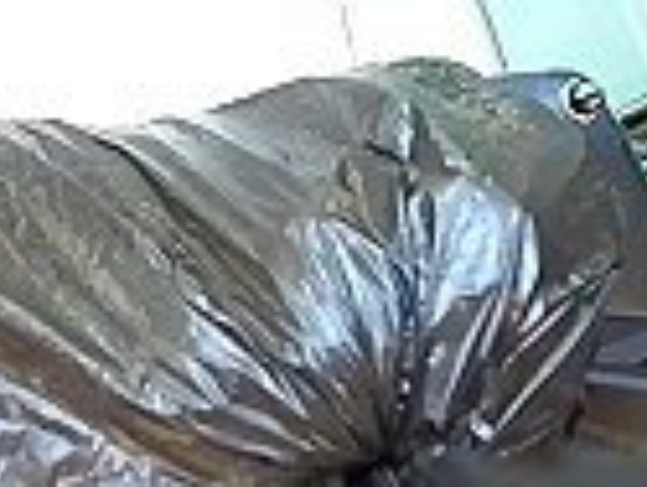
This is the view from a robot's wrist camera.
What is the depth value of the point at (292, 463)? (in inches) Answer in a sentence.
The range from the camera to the point at (292, 463) is 4.3 inches.
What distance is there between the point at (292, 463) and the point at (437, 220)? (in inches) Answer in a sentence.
As the crow flies, the point at (292, 463) to the point at (437, 220) is 2.8 inches.
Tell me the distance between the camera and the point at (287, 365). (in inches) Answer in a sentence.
Looking through the camera, the point at (287, 365) is about 4.4 inches away.
